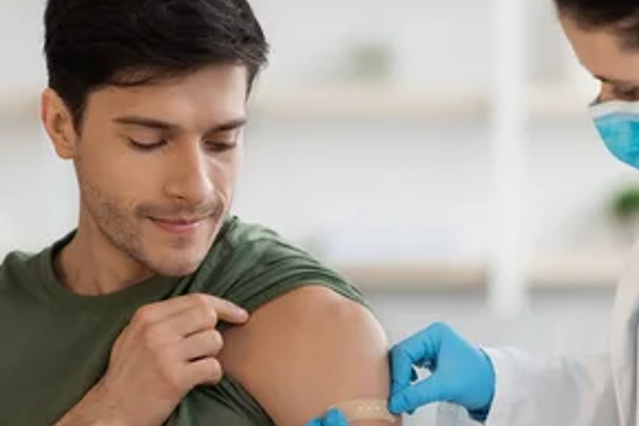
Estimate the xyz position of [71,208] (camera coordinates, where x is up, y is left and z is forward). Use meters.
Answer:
(0.01, 0.64, 4.84)

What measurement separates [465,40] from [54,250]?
3375 mm

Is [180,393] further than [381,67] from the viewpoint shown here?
No

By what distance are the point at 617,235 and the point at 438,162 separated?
53cm

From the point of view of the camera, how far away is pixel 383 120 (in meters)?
5.03

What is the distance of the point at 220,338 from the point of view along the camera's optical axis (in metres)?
1.57

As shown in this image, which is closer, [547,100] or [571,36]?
[571,36]

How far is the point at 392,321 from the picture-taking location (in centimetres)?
420

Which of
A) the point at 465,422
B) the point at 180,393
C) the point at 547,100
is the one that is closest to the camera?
the point at 180,393

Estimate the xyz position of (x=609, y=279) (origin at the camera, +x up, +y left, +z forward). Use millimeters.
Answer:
(-169, -741, 4741)

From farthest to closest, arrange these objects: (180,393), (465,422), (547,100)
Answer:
(547,100) → (465,422) → (180,393)

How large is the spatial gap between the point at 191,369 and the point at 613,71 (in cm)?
44

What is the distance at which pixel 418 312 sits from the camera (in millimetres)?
4537

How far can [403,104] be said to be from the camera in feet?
15.6

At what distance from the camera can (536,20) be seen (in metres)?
5.01

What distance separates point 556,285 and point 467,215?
308mm

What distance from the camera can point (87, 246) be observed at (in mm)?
1759

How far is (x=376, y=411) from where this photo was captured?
5.21ft

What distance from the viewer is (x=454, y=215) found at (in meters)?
5.06

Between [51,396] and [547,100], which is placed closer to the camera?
[51,396]

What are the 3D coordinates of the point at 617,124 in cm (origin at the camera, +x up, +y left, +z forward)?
(8, -26, 162)

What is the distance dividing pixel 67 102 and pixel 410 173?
3.37 metres

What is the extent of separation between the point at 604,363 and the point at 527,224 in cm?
324
